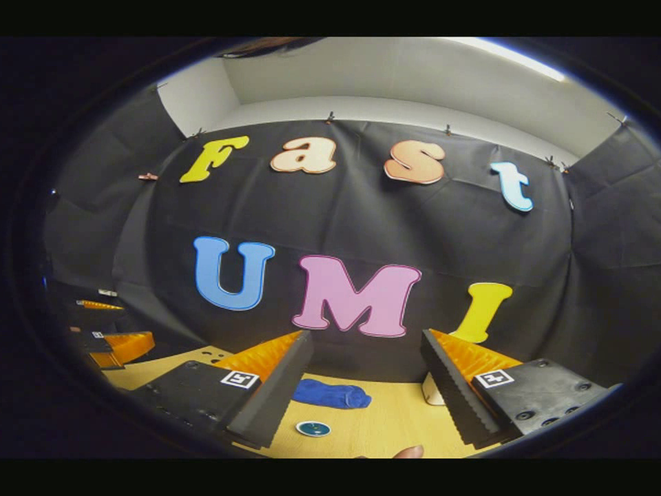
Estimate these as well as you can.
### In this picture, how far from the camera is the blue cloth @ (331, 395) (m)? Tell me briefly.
Its depth is about 0.584 metres.

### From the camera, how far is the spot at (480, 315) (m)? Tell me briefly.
It's about 0.544 metres away.

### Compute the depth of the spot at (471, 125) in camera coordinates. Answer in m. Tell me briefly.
0.603 metres.

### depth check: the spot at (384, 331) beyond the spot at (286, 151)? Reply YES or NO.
NO

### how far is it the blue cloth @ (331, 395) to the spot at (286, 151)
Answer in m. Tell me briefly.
Just about 1.065 metres.

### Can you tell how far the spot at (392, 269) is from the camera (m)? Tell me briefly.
0.613 metres.

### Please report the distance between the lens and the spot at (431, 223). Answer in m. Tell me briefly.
Roughly 0.597 metres from the viewpoint.

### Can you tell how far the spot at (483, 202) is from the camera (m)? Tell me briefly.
I'd estimate 0.563 metres.

